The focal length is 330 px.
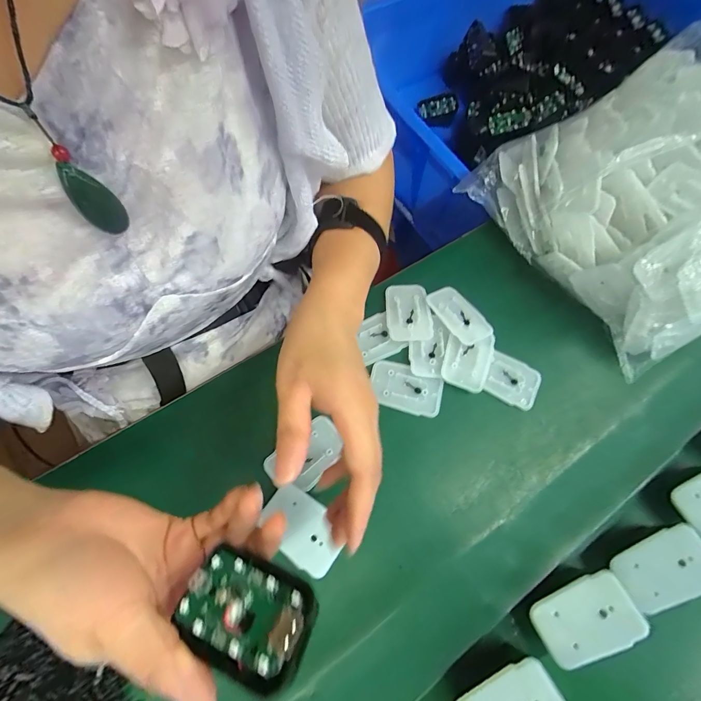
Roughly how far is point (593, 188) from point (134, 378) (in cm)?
45.0

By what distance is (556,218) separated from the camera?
33.3 cm

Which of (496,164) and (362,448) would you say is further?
(496,164)

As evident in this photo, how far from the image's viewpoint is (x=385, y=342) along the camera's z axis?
0.335 metres

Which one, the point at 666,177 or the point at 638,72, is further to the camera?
the point at 638,72

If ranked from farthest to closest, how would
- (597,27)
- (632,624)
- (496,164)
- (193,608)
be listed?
(597,27)
(496,164)
(632,624)
(193,608)

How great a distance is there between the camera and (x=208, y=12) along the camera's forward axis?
137mm

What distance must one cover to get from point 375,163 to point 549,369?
291 millimetres

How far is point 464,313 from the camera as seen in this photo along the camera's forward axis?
342 millimetres

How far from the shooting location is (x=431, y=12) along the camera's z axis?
2.431ft

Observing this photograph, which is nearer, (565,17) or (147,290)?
(147,290)

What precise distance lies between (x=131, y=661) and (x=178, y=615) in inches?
0.84

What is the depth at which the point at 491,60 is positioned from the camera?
22.21 inches

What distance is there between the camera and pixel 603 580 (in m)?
0.239

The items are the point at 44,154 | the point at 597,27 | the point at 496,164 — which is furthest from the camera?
the point at 597,27

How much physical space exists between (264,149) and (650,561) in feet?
1.292

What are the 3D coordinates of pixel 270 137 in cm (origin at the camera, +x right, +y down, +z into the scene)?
(-4.8, -12.9, 20.1)

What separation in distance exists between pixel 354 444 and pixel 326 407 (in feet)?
0.086

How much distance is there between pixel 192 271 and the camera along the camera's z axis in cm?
19.7

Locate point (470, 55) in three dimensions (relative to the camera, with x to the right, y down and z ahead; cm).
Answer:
(20.0, -49.2, 55.5)

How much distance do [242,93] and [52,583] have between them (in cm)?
24.8

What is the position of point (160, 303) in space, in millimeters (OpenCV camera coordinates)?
(-112, -28, 196)

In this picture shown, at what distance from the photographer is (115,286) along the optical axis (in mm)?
174
